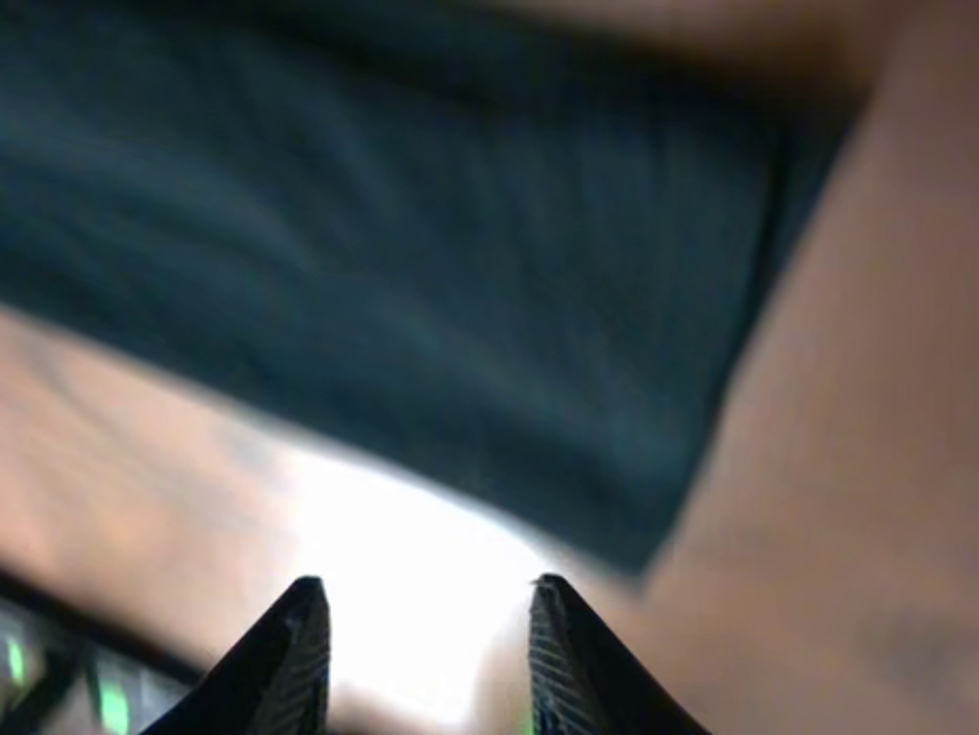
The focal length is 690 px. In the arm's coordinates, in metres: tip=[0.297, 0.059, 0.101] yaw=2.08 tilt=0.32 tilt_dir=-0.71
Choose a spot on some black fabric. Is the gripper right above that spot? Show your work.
Black fabric: at (382, 208)
Where the gripper would land: (557, 295)
Error right in the image ≈ -0.052 m
Error up in the image ≈ 0.020 m
Image right, in the arm's axes = (cos(yaw), sin(yaw)) = (cos(2.08), sin(2.08)) = (-0.487, 0.873)
Image up, in the arm's axes = (-sin(yaw), cos(yaw)) = (-0.873, -0.487)
Move = error right * image right + error up * image up = -0.052 * (-0.487, 0.873) + 0.020 * (-0.873, -0.487) = (0.008, -0.055) m
Target = tip + move = (0.297, 0.059) + (0.008, -0.055) = (0.305, 0.004) m
Distance to move = sqrt(0.008^2 + (-0.055)^2) = 0.056 m
Lined up (within 0.02 m)? 0.056 >= 0.02, so no
